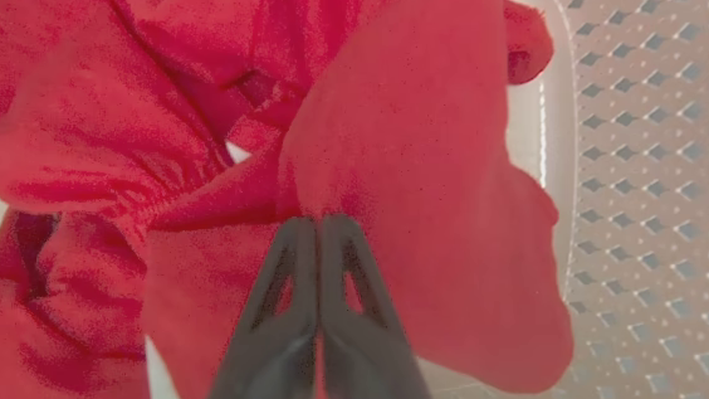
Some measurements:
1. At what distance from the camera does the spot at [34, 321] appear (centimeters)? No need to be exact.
about 16 cm
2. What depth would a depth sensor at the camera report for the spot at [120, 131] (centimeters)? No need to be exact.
about 16 cm
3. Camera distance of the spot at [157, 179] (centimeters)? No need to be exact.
about 16 cm
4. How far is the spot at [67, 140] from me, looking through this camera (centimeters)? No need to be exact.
about 16 cm
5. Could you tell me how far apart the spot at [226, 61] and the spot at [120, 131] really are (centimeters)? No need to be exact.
about 3 cm
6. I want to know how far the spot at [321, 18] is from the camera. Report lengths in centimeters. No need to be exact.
about 15 cm
